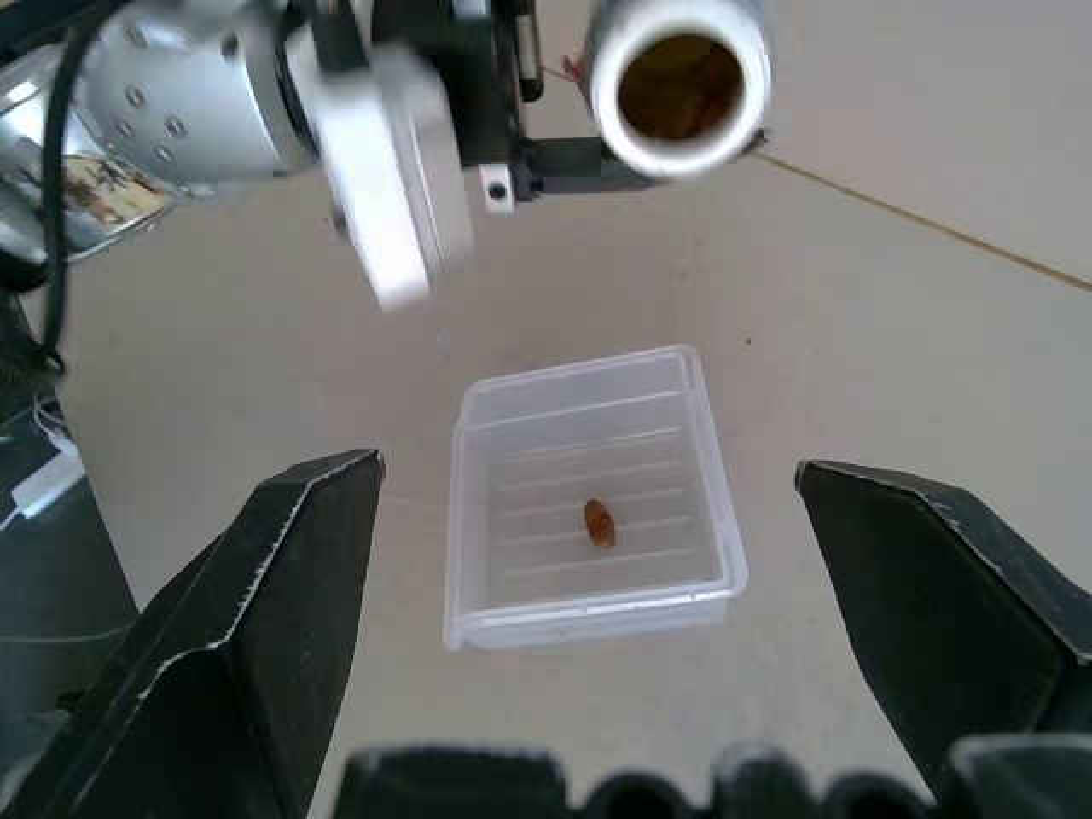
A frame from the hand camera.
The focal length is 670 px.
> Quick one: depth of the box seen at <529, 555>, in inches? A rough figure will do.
roughly 11in
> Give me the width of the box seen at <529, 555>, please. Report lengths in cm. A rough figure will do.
roughly 11cm
